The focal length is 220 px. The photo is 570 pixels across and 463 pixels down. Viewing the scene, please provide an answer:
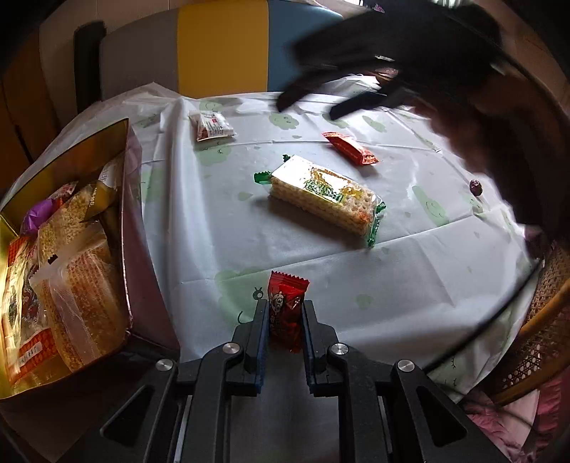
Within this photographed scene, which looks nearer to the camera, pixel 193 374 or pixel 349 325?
pixel 193 374

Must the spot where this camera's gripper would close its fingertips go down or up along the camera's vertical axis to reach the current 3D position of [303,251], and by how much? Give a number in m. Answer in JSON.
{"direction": "up", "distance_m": 0.033}

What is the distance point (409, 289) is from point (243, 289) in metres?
0.12

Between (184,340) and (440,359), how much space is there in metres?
0.17

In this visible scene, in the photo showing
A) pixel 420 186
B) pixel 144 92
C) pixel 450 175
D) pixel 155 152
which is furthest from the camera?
pixel 144 92

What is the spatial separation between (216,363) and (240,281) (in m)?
0.07

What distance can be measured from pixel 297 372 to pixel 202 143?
25.0 cm

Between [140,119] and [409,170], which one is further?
[140,119]

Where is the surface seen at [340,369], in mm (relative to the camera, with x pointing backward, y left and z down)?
(-70, -21, 44)

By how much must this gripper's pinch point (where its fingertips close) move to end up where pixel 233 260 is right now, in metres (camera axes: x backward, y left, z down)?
(-0.015, 0.033, -0.027)

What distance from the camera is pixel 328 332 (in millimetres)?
89

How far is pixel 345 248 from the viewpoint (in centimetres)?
16.2

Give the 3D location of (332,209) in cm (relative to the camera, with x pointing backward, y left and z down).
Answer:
(-16.4, -3.8, -3.0)

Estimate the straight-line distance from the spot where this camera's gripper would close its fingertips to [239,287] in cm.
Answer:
2.9

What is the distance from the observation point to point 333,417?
95 millimetres

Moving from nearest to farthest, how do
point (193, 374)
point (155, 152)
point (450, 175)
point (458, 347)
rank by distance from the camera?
point (193, 374), point (458, 347), point (155, 152), point (450, 175)

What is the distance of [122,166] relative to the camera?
14.9 cm

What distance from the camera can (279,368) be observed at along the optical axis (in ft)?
0.36

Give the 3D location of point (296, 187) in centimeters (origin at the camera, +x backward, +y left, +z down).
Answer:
(-16.8, -1.1, -4.8)

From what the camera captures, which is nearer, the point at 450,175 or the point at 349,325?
the point at 349,325

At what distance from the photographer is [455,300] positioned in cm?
14.4

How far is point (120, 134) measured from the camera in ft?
0.63

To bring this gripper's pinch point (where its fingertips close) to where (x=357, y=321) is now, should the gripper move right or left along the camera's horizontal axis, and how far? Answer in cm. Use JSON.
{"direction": "right", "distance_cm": 4.8}

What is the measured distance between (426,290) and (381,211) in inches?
3.41

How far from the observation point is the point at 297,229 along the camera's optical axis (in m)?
0.17

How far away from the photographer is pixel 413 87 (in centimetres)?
11.3

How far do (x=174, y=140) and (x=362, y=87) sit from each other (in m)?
0.84
